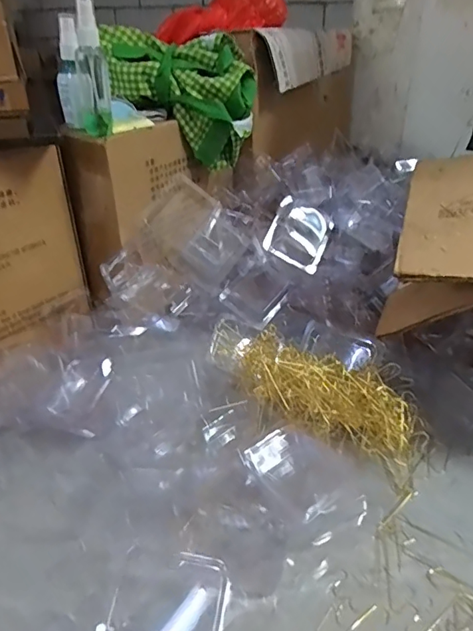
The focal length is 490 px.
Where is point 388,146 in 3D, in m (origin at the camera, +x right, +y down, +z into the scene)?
(0.312, -0.346, 0.993)

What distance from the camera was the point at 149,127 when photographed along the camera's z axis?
0.612m

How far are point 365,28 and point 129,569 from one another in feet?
3.245

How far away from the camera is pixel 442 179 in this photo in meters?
0.642

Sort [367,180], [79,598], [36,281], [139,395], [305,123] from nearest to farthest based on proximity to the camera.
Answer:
[79,598] < [139,395] < [36,281] < [367,180] < [305,123]

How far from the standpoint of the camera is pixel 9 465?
1.616ft

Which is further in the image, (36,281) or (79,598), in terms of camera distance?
(36,281)

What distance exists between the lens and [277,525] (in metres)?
0.431

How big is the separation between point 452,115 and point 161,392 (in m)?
0.755

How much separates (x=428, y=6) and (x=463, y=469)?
803 mm

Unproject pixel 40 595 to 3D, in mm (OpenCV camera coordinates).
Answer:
(-155, 222, 384)

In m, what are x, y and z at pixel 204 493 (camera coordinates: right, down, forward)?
(-0.030, 0.167, 0.454)

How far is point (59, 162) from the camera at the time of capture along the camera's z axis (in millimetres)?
573

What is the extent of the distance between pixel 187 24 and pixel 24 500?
2.311 ft

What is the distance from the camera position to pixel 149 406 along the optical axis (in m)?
0.529

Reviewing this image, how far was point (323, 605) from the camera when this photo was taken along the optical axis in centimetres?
37.2

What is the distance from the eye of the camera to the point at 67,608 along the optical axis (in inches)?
14.79

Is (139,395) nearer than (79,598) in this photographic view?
No

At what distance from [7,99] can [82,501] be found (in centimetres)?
58.5

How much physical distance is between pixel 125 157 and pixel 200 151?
0.466 ft

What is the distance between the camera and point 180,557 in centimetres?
40.6

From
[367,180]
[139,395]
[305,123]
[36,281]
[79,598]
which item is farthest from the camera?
[305,123]

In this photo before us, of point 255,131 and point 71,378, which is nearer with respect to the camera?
point 71,378
